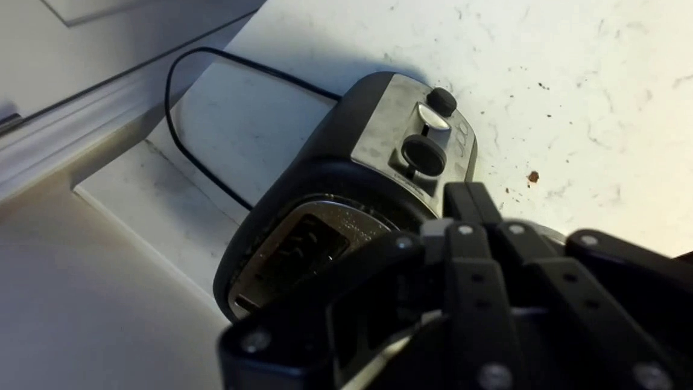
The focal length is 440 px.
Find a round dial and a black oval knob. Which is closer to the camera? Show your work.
Round dial: at (442, 102), depth: about 40.0 cm
Black oval knob: at (424, 154), depth: about 32.1 cm
Comparison: 32.1 < 40.0
Closer: black oval knob
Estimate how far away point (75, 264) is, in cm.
44.9
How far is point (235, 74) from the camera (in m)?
0.490
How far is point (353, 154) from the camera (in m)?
0.302
